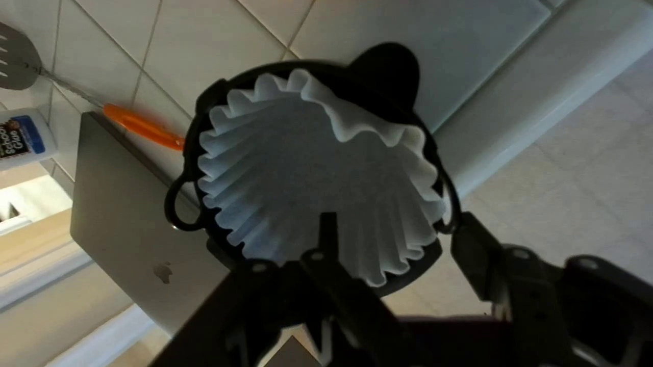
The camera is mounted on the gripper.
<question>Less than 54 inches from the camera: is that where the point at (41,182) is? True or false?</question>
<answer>false</answer>
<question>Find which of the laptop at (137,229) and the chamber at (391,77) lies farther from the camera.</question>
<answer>Of the laptop at (137,229) and the chamber at (391,77), the one farther from the camera is the laptop.</answer>
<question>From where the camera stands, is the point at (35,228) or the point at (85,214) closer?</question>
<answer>Weighing the point at (35,228) against the point at (85,214) for camera distance, the nearer is the point at (85,214).</answer>
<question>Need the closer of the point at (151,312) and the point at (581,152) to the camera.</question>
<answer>Between the point at (151,312) and the point at (581,152), the lens is nearest to the point at (151,312).</answer>
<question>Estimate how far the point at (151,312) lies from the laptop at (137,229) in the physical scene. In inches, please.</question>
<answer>Between the laptop at (137,229) and the point at (151,312), the distance is 4.5 inches.</answer>
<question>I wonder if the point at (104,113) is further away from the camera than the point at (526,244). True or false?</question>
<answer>false</answer>
